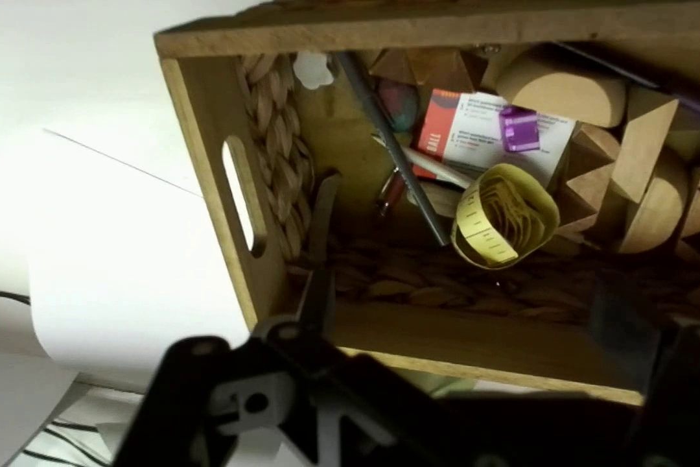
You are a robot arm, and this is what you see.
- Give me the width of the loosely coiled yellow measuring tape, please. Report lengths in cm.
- 6.8 cm, roughly.
